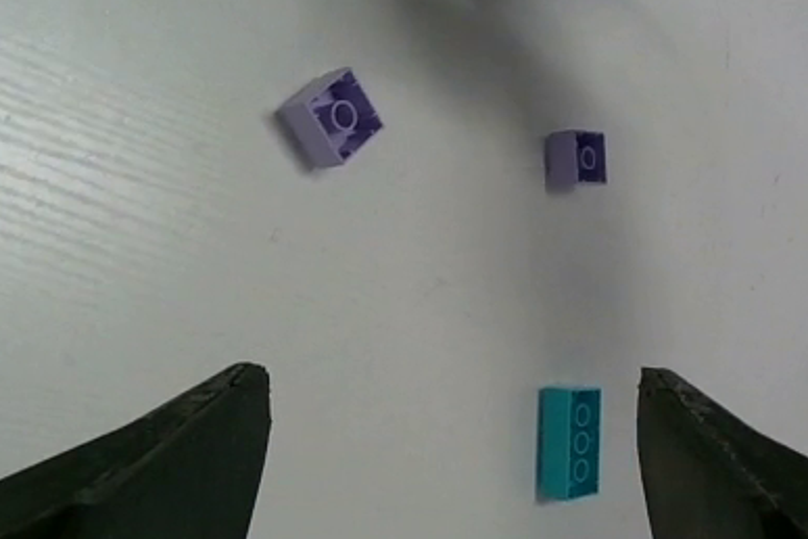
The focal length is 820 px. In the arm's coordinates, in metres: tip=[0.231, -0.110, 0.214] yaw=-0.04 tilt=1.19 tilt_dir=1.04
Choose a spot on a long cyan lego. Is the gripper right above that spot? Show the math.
Long cyan lego: at (568, 441)
Where the gripper would land: (26, 367)
Gap right in the picture ≈ 0.283 m
Gap up in the picture ≈ -0.046 m
Picture right, in the arm's axes = (cos(yaw), sin(yaw)) = (cos(-0.04), sin(-0.04)) = (0.999, -0.040)
Picture up, in the arm's axes = (-sin(yaw), cos(yaw)) = (0.040, 0.999)
Move = gap right · picture right + gap up · picture up = 0.283 · (0.999, -0.040) + (-0.046) · (0.040, 0.999) = (0.281, -0.057) m
Target = tip + move = (0.231, -0.110) + (0.281, -0.057) = (0.512, -0.167) m
Length of the move = √(0.281² + (-0.057)²) = 0.287 m
Lined up (within 0.02 m)? 0.287 ≥ 0.02, so no
